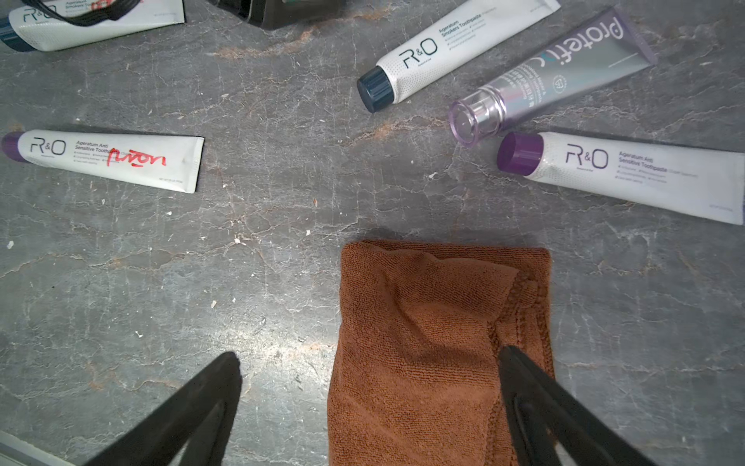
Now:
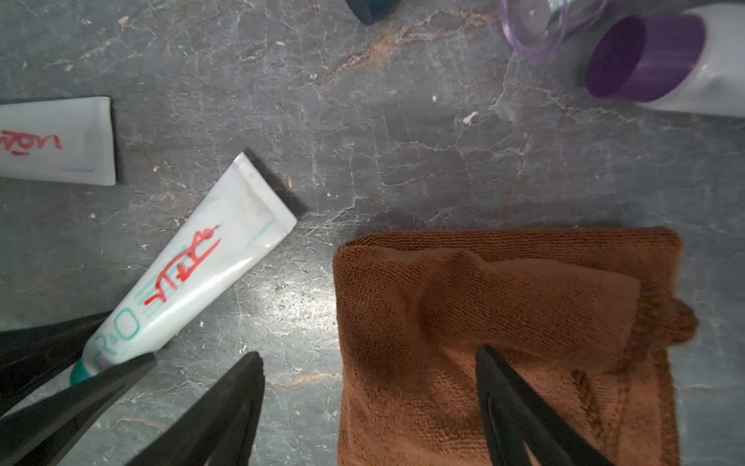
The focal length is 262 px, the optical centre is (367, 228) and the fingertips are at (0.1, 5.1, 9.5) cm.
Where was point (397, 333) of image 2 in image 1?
[379, 294]
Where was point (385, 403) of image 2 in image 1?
[368, 337]
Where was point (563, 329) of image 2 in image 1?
[474, 291]
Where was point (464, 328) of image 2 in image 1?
[420, 294]
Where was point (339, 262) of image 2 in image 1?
[346, 250]
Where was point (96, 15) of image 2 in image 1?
[207, 90]
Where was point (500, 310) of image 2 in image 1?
[441, 282]
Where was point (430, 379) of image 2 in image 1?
[398, 329]
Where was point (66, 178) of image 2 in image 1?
[163, 185]
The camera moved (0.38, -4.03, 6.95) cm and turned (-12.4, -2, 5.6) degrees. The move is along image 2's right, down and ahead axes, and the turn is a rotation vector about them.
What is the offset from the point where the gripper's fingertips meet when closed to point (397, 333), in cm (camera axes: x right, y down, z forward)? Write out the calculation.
Same point in image 1: (379, 294)
Lens distortion: small
With the camera's turn undone = (379, 294) rotated by (12.4, 2, -5.6) degrees = (391, 234)
Shift in y = 234 − 333 = -99 px
Pixels from centre = 234 − 228 = 6 px
Depth = (focal length × move down − pixels from centre × move ahead) / shift = (262 × (-4.03) − 6 × 6.95) / (-99) = (-1055.86 − 41.7) / (-99) = -1097.56 / (-99) = 11.1 cm
Right of the camera ≈ 1.3 cm
Down from the camera ≈ 4.2 cm
Offset = (right, down, depth) − fingertips = (1.3, 4.2, 11.1) − (0.1, 5.1, 9.5) = (1.2, -0.9, 1.6) cm
If I closed now, would that point be between the fingertips? no
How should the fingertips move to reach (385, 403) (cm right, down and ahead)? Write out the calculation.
Same point in image 1: (368, 337)
Lens distortion: small
With the camera's turn undone = (368, 337) rotated by (12.4, 2, -5.6) degrees = (384, 274)
Shift in y = 274 − 403 = -129 px
Pixels from centre = 274 − 228 = 46 px
Depth = (focal length × move down − pixels from centre × move ahead) / shift = (262 × (-4.03) − 46 × 6.95) / (-129) = (-1055.86 − 319.7) / (-129) = -1375.56 / (-129) = 10.7 cm
Right of the camera ≈ 0.8 cm
Down from the camera ≈ 6.7 cm
Offset = (right, down, depth) − fingertips = (0.8, 6.7, 10.7) − (0.1, 5.1, 9.5) = (0.7, 1.6, 1.2) cm
If I closed now, would that point be between the fingertips? no
